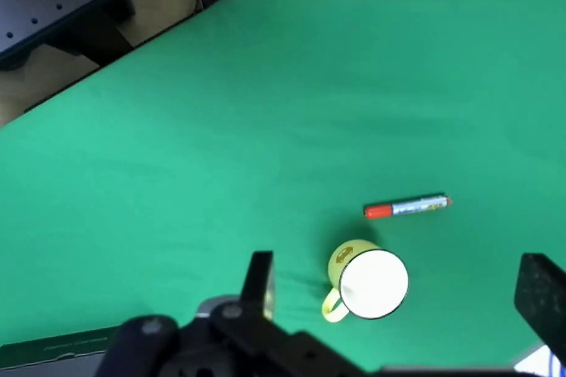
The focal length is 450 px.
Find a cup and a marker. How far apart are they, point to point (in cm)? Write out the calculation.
Cup: pixel (367, 270), depth ≈ 57.8 cm
Marker: pixel (432, 202), depth ≈ 66.0 cm
Offset across the image ≈ 13.9 cm
Depth offset = 66.0 - 57.8 = 8.2 cm
Straight-line distance = √(offset across the image² + depth offset²) = √(13.9² + 8.2²) = 16.1 cm
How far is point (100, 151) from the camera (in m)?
0.570
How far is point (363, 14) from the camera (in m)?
0.602
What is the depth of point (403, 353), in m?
0.710
